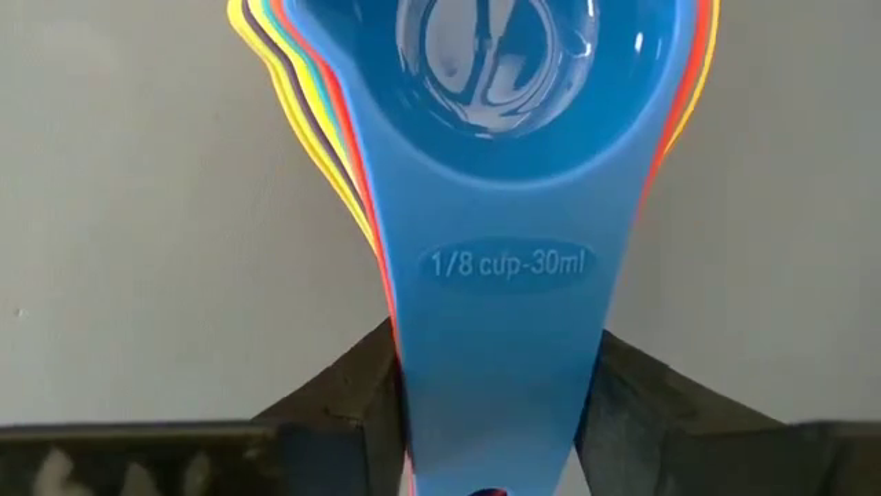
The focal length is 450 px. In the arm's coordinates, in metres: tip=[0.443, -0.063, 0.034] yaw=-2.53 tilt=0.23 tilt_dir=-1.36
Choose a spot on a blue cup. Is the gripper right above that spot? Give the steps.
Blue cup: pixel (503, 55)
Where the gripper would land: (485, 330)
Error right in the picture ~ -0.001 m
Error up in the picture ~ 0.058 m
Picture right, in the arm's axes = (cos(yaw), sin(yaw)) = (cos(-2.53), sin(-2.53)) = (-0.819, -0.574)
Picture up, in the arm's axes = (-sin(yaw), cos(yaw)) = (0.574, -0.819)
Move = error right * picture right + error up * picture up = -0.001 * (-0.819, -0.574) + 0.058 * (0.574, -0.819) = (0.034, -0.047) m
Target = tip + move = (0.443, -0.063) + (0.034, -0.047) = (0.477, -0.110) m
Length of the move = sqrt(0.034**2 + (-0.047)**2) = 0.058 m
Lined up (within 0.02 m)? 0.058 >= 0.02, so no
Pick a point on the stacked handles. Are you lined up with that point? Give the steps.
Stacked handles: pixel (503, 343)
Where the gripper would land: (485, 330)
Error right in the picture ~ 0.000 m
Error up in the picture ~ 0.005 m (measured parallel to the ground, though from here the point appears below the landing spot)
Picture right, in the arm's axes = (cos(yaw), sin(yaw)) = (cos(-2.53), sin(-2.53)) = (-0.819, -0.574)
Picture up, in the arm's axes = (-sin(yaw), cos(yaw)) = (0.574, -0.819)
Move = error right * picture right + error up * picture up = 0.000 * (-0.819, -0.574) + 0.005 * (0.574, -0.819) = (0.003, -0.004) m
Target = tip + move = (0.443, -0.063) + (0.003, -0.004) = (0.446, -0.067) m
Length of the move = sqrt(0.003**2 + (-0.004)**2) = 0.005 m
Lined up (within 0.02 m)? 0.005 < 0.02, so yes
